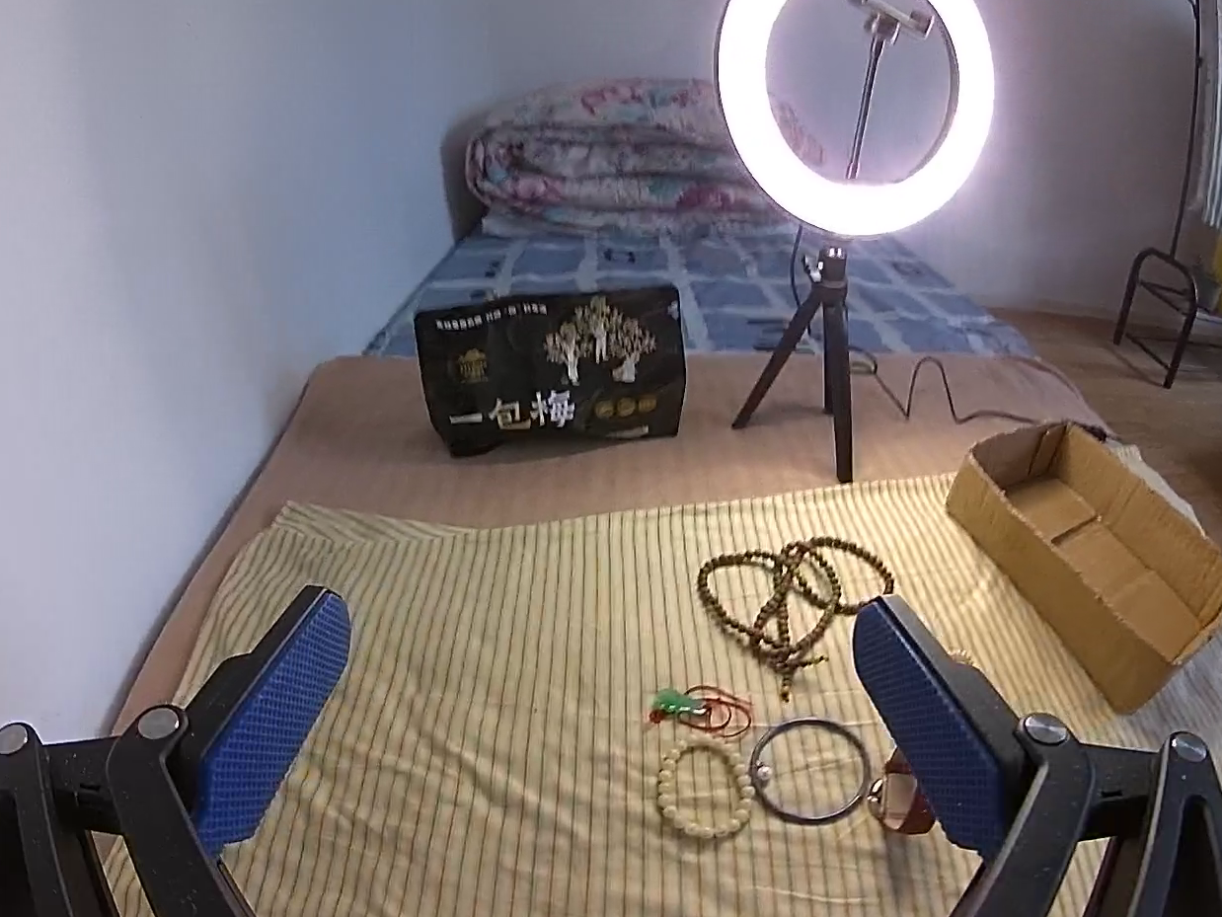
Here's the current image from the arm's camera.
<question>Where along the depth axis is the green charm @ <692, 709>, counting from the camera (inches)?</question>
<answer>12.9</answer>
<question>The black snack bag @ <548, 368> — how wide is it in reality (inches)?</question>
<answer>4.7</answer>
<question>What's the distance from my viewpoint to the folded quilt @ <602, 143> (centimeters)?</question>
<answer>114.2</answer>
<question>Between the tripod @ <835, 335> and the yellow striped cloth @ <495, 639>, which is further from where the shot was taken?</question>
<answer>tripod</answer>
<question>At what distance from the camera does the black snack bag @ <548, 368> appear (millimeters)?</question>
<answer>528</answer>
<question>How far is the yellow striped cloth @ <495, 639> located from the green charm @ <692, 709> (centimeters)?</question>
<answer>13.6</answer>
